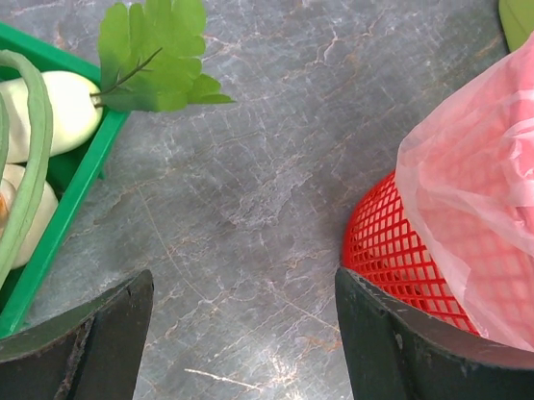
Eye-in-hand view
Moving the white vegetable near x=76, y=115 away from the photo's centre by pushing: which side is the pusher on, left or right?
right

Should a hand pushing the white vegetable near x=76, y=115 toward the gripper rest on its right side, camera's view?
no

